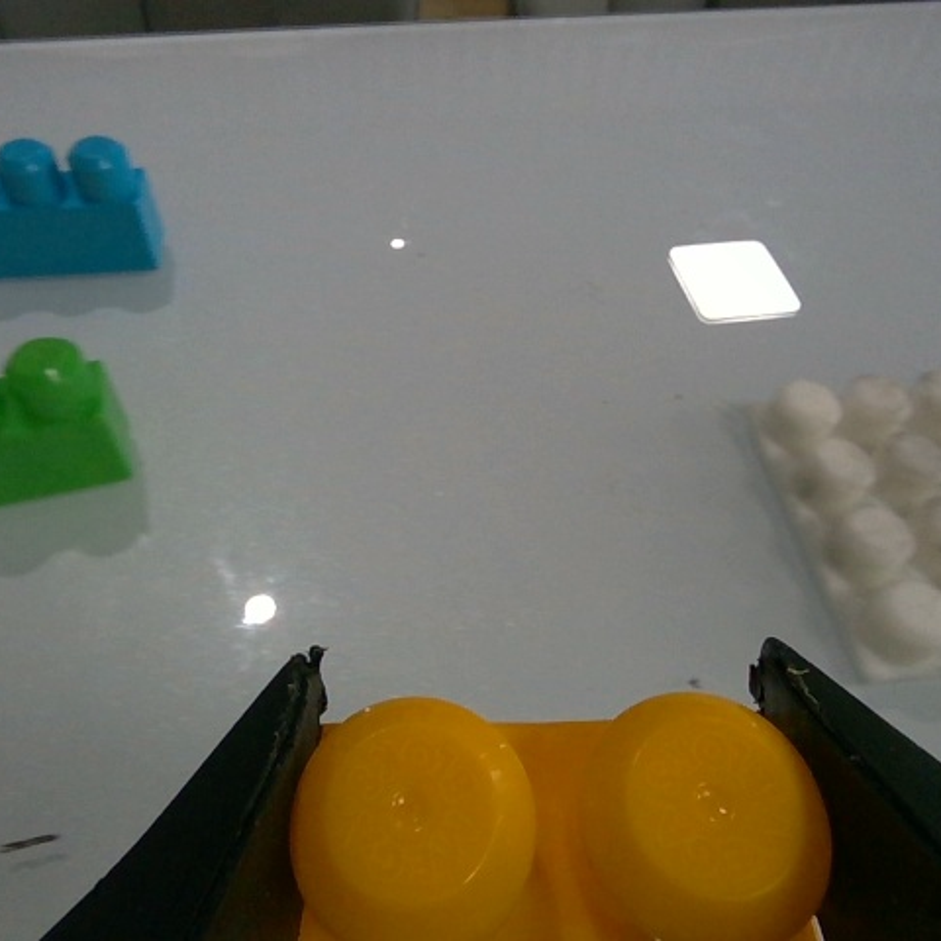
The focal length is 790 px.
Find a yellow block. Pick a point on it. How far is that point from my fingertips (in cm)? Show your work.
Where the fingertips would meet: at (514, 647), depth ≈ 10.2 cm
Yellow block: at (669, 822), depth ≈ 7.5 cm
Ahead = object depth - fingertip depth = 7.5 - 10.2 = -2.7 cm
Right of the fingertips ≈ 1.3 cm
Down from the fingertips ≈ 1.2 cm
Straight-line distance = √(ahead² + right² + down²) = √((-2.7)² + 1.3² + 1.2²) = 3.2 cm
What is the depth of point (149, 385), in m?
0.351
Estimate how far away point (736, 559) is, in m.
0.308
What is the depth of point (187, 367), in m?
0.359
